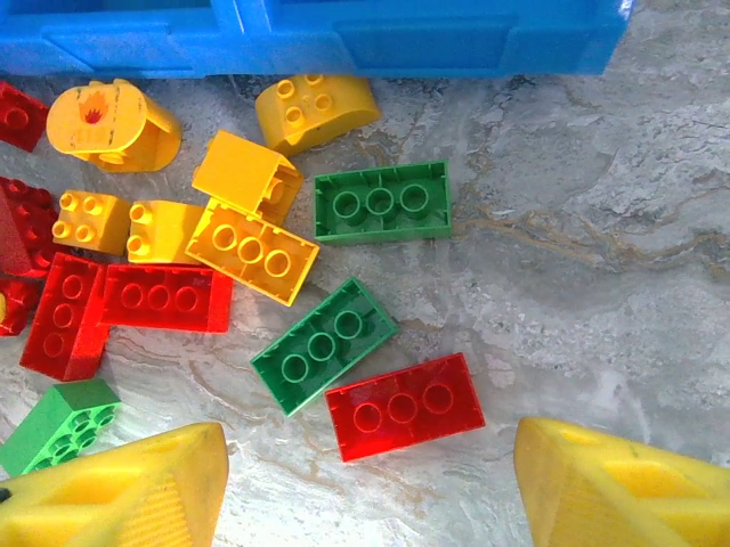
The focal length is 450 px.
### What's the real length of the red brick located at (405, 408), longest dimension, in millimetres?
63 millimetres

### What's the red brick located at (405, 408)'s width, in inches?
1.3 inches

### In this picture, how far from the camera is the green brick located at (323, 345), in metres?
0.210 metres

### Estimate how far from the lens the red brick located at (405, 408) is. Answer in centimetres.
19.5 centimetres

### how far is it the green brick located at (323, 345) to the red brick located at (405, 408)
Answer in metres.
0.048 metres

